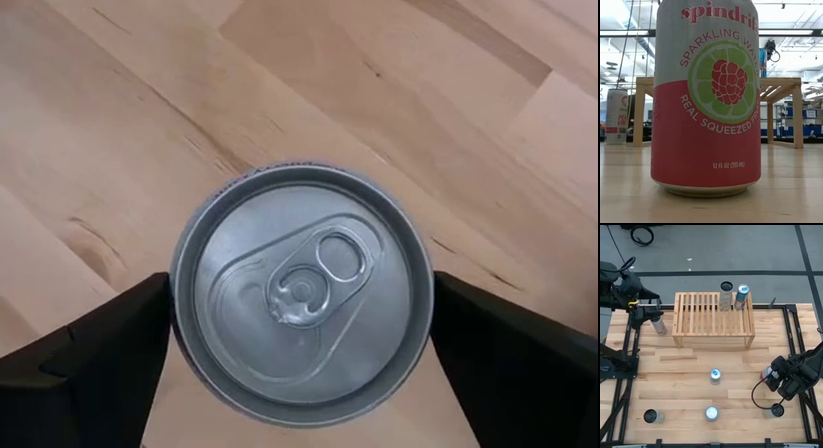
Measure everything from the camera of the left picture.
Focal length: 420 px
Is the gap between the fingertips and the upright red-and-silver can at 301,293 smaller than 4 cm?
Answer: Yes.
